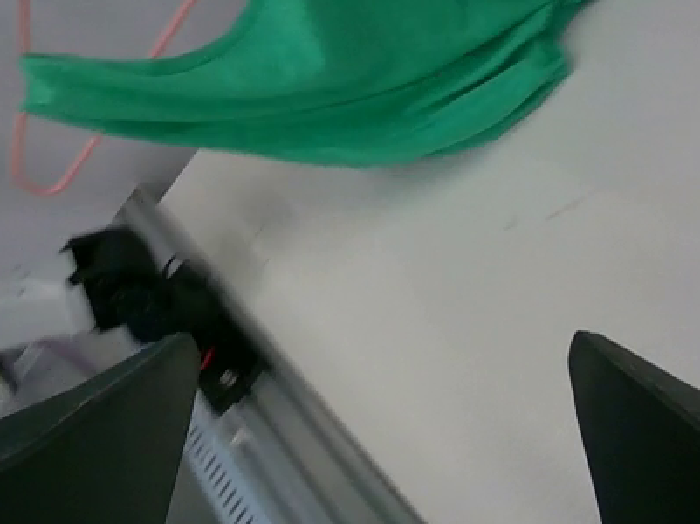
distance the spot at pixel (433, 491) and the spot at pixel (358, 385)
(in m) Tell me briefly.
The spot at pixel (433, 491) and the spot at pixel (358, 385) are 0.112 m apart.

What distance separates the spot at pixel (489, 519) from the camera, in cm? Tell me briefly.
From the viewpoint of this photo, the spot at pixel (489, 519) is 42.6 cm away.

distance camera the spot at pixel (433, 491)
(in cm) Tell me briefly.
From where the picture was taken, the spot at pixel (433, 491) is about 45.9 cm away.

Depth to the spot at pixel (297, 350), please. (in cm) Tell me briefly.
The spot at pixel (297, 350) sits 60.0 cm from the camera.

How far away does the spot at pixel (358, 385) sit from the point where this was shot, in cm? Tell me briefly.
The depth of the spot at pixel (358, 385) is 54.0 cm.

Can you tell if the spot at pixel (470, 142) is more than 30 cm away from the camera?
yes

